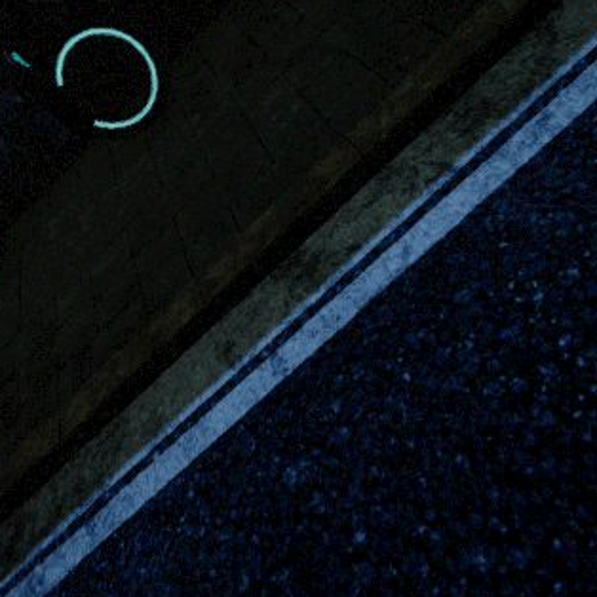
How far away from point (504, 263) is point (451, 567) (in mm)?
1148

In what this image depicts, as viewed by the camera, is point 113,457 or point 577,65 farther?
point 113,457

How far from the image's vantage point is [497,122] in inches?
111

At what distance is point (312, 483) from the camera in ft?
8.38

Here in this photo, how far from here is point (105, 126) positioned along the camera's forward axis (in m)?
5.29

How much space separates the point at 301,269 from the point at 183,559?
1.47 meters

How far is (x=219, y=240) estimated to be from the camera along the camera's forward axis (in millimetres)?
3844

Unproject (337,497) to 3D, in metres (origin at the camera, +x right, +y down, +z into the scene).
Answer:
(0.16, 0.77, 2.45)

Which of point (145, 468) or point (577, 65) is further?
point (145, 468)

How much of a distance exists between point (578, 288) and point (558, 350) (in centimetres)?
25

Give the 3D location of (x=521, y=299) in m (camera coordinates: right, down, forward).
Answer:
(0.87, 0.00, 2.31)

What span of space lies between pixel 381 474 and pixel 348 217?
4.52 ft

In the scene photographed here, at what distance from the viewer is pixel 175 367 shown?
11.7 ft

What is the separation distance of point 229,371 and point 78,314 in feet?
6.04

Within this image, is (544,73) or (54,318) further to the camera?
(54,318)

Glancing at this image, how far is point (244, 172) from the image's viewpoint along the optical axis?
13.3ft

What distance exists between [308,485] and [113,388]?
1.68 meters

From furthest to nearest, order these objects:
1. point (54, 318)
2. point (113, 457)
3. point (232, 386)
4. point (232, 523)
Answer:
point (54, 318)
point (113, 457)
point (232, 386)
point (232, 523)

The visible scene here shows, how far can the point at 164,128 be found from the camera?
5.21 metres

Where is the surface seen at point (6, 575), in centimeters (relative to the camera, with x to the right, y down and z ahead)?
(-160, 151, 360)

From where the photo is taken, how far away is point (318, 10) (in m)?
4.49

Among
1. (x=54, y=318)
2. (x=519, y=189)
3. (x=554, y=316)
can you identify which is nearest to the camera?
(x=554, y=316)

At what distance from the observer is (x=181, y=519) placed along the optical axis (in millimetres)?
2936
